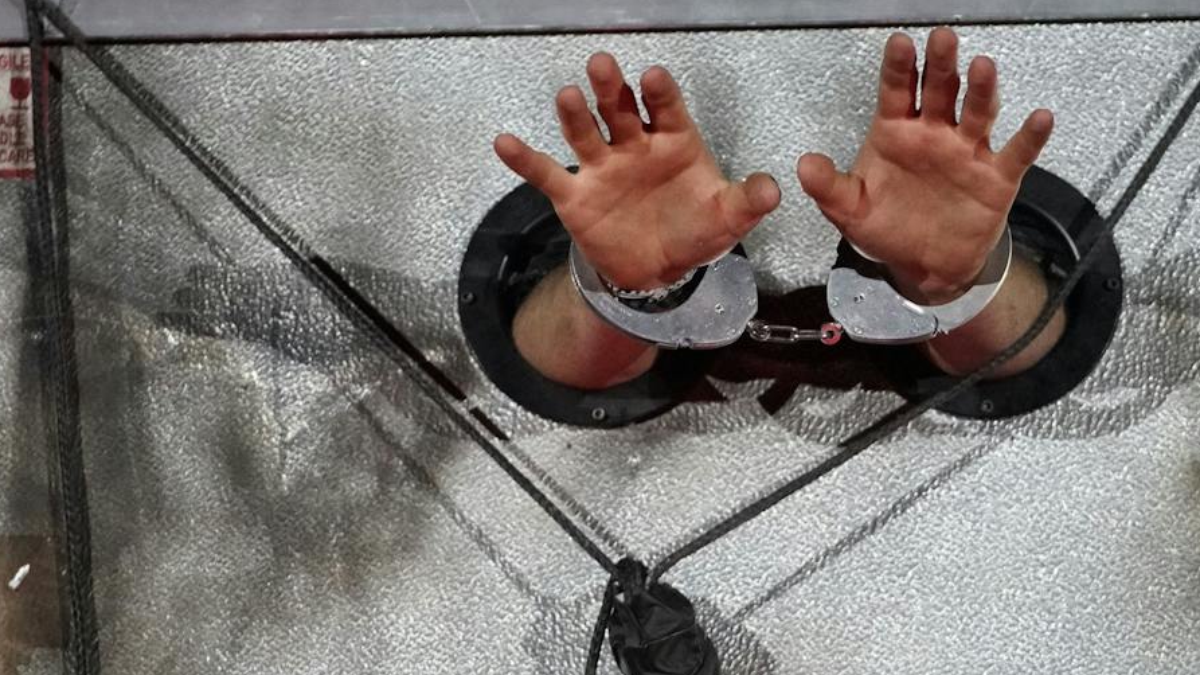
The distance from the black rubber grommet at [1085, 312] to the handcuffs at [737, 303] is 0.23 m.
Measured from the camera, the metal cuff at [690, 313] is 1.59 m away.
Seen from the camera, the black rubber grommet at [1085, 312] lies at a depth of 1.67 m.
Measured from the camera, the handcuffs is 1.60 m away.
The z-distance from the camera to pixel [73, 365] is 1.67 m.
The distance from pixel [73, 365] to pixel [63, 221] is 0.10 m.
